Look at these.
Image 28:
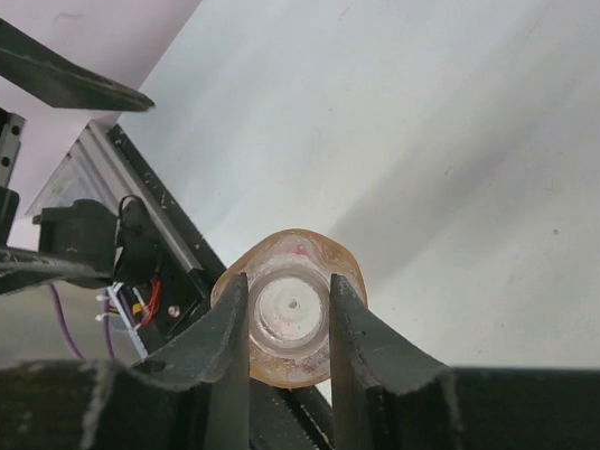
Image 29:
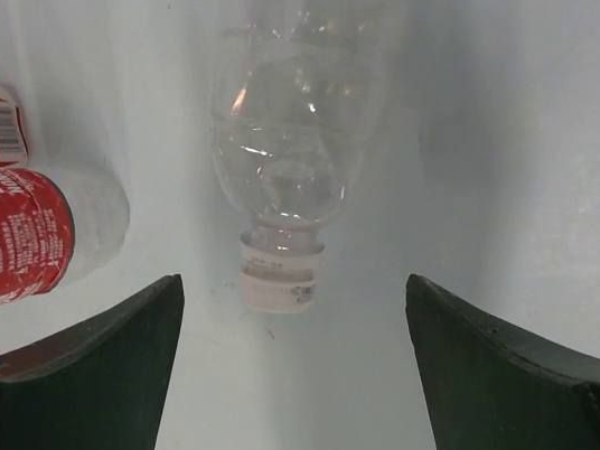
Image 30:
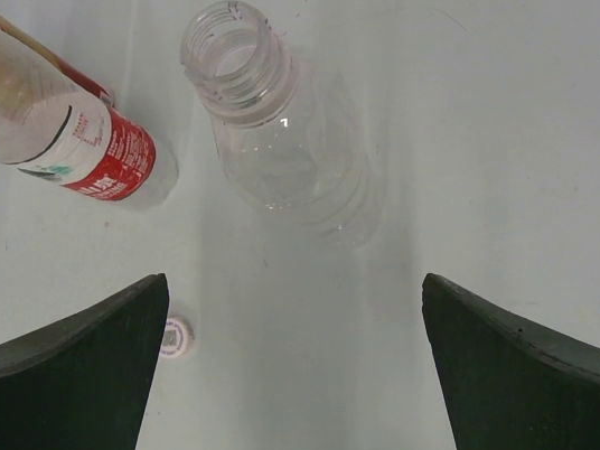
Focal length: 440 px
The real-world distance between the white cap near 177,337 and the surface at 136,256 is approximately 3 inches.
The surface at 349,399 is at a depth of 11 inches.
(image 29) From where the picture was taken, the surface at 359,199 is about 7 inches away.
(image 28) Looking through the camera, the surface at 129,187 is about 25 inches away.
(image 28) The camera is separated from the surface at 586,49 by 15 inches.
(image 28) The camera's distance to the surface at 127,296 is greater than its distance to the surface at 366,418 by 21 inches.
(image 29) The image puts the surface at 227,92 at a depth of 8 inches.
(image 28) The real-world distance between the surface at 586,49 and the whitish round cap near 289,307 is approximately 15 inches.
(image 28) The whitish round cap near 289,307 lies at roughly 6 inches from the camera.
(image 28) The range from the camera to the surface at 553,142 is 15 inches.
